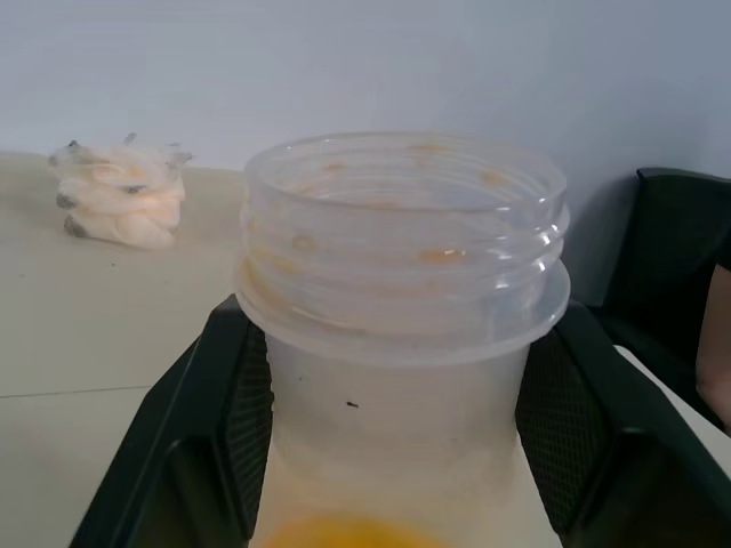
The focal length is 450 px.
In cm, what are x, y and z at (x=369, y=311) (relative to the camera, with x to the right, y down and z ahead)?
(0.1, 0.6, 6.5)

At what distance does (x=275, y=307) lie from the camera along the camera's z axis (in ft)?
0.225

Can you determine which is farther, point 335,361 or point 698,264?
point 698,264

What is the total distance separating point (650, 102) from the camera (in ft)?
2.569

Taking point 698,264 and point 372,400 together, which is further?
point 698,264

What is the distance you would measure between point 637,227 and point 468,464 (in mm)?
877

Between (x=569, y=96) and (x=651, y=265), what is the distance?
1.109 feet

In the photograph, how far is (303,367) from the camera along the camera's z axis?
0.067 metres

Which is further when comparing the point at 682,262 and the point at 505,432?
the point at 682,262

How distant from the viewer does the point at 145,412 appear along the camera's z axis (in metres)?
0.060

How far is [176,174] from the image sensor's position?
1.298ft

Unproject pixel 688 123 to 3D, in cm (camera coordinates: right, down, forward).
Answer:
(59.7, -27.1, 81.8)

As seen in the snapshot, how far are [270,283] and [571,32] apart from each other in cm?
83.8

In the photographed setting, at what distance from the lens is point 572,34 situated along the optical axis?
723mm

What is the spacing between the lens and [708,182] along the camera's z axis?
0.736 metres

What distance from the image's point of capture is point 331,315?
65 millimetres

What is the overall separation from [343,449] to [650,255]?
900mm

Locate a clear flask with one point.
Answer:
[404, 239]
